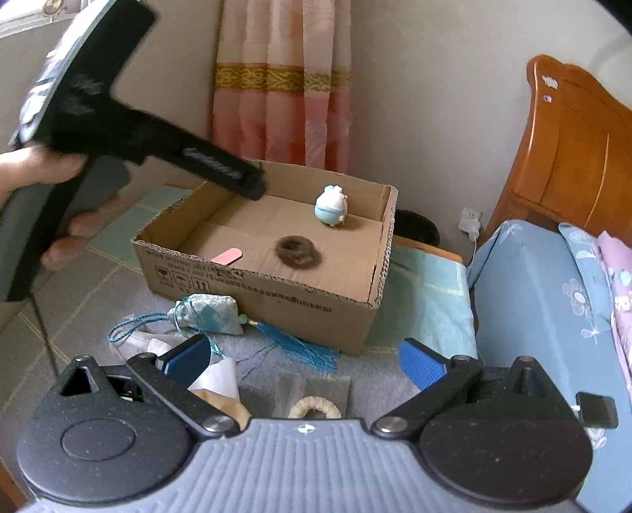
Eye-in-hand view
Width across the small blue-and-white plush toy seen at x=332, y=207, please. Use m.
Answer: 0.046 m
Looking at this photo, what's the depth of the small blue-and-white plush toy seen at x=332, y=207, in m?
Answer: 0.393 m
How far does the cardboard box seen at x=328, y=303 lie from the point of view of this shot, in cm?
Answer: 24.0 cm
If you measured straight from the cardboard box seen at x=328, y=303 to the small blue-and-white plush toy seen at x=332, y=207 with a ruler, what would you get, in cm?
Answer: 19.1 cm
